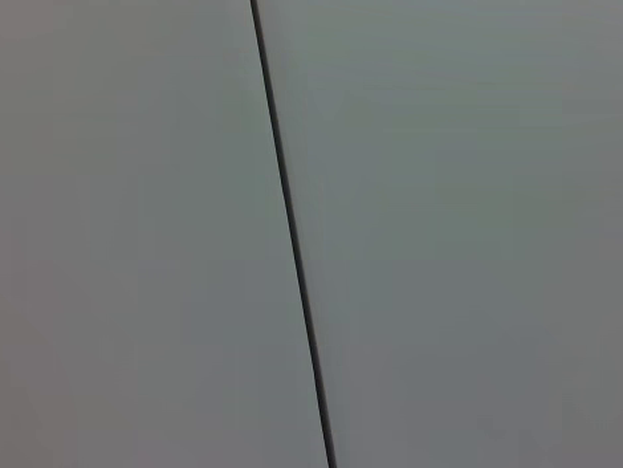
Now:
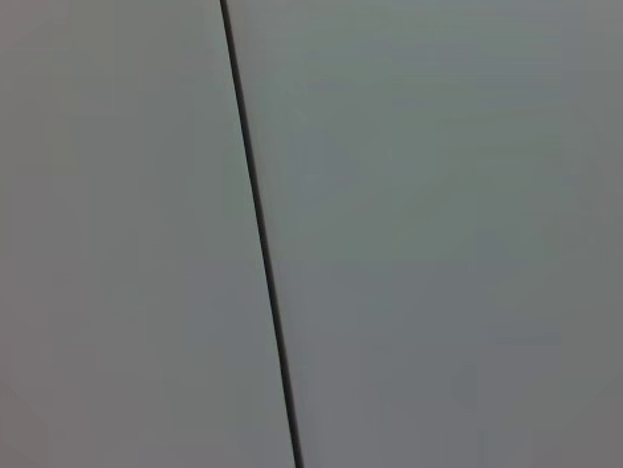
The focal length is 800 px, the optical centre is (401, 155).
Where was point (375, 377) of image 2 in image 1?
[407, 376]
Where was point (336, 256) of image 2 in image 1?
[366, 256]
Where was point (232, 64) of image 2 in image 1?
[262, 65]
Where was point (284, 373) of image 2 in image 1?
[316, 372]
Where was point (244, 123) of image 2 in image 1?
[274, 124]
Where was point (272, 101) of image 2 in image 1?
[302, 102]
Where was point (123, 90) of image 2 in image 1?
[156, 92]
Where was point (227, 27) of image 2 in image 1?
[256, 28]
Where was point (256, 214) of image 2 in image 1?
[287, 214]
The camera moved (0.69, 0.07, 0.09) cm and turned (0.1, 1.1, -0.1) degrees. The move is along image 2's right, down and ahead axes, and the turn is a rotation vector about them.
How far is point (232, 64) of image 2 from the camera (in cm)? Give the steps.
Same point in image 1: (262, 65)
Lens distortion: small
With the camera's turn undone = (262, 65) rotated by (-0.1, -1.1, 0.1) degrees = (246, 66)
Parallax in x = 246 - 232 = 14 px
Pixels from centre = 246 - 401 = -155 px
Depth = (focal length * move right - pixels from centre * move ahead) / parallax = (800 * 0.69 - (-155) * 0.09) / 14 = (552 - (-13.95)) / 14 = 565.95 / 14 = 40.4 cm
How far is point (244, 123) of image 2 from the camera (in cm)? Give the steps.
Same point in image 1: (274, 124)
Lens distortion: small
With the camera's turn undone = (274, 124) rotated by (-0.1, -1.1, 0.1) degrees = (258, 125)
Parallax in x = 258 - 244 = 14 px
Pixels from centre = 258 - 401 = -143 px
Depth = (focal length * move right - pixels from centre * move ahead) / parallax = (800 * 0.69 - (-143) * 0.09) / 14 = (552 - (-12.87)) / 14 = 564.87 / 14 = 40.3 cm
